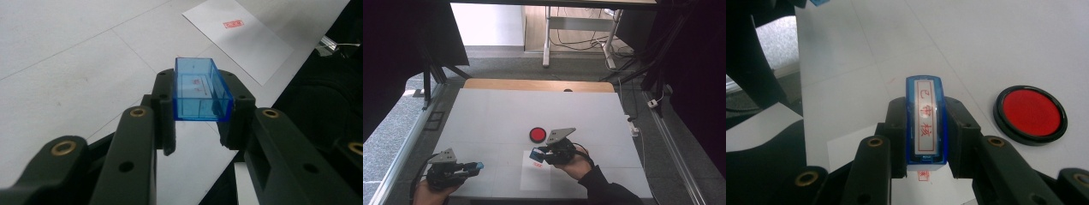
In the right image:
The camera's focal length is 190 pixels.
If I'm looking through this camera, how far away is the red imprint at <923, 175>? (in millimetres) 181
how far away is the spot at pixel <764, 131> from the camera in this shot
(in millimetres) 259
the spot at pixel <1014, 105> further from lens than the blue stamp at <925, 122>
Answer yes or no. yes
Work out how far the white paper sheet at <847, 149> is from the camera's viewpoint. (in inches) 7.9
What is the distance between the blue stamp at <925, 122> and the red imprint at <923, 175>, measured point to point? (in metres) 0.109
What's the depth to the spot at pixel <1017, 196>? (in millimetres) 47
